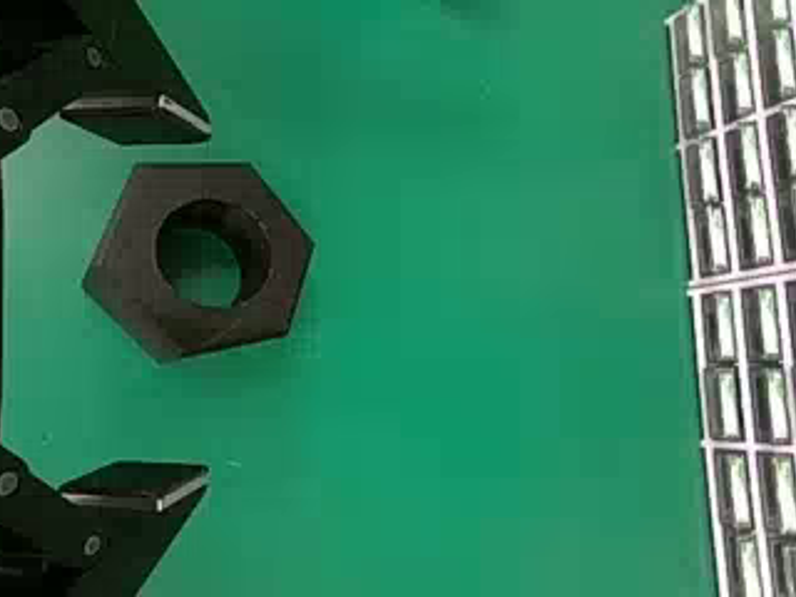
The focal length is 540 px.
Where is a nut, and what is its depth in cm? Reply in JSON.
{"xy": [277, 249], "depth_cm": 26.0}
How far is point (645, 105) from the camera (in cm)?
58.2
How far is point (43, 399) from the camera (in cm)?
24.0
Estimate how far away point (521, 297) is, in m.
0.430
